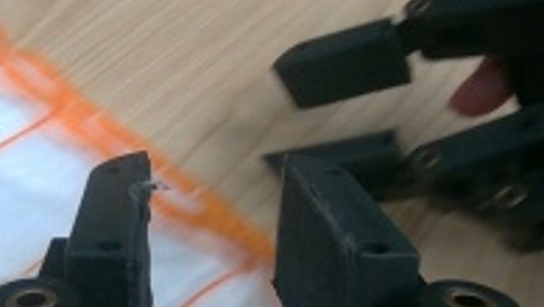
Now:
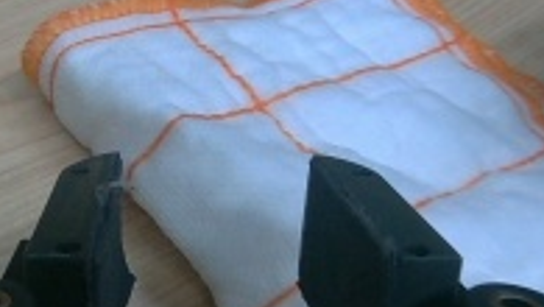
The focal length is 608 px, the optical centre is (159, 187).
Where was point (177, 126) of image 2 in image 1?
out of view
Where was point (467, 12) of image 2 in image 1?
[91, 73]
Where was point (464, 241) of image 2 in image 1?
out of view
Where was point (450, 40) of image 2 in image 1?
[45, 117]
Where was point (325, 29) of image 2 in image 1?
out of view
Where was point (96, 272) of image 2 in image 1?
on the gripper
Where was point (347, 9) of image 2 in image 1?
out of view
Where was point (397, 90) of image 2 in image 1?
out of view
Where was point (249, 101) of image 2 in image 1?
out of view
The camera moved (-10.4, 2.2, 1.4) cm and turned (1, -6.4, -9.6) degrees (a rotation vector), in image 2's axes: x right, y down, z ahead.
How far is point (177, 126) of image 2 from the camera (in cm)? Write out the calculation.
Same point in image 1: out of view, so can't triangulate
Depth by eye ≈ 13.3 cm
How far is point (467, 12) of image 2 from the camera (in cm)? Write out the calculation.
Same point in image 1: (91, 73)
Lens distortion: small
Without the rotation = (91, 73) rotated by (-1, 6.4, 9.6) degrees = (178, 80)
Shift in x = 178 - 467 = -289 px
Pixels from centre = 178 - 159 = 19 px
Depth = (focal length * move right - pixels from centre * move ahead) / shift = (608 * (-10.4) - 19 * 1.4) / (-289) = (-6323.2 - 26.6) / (-289) = -6349.8 / (-289) = 22.0 cm
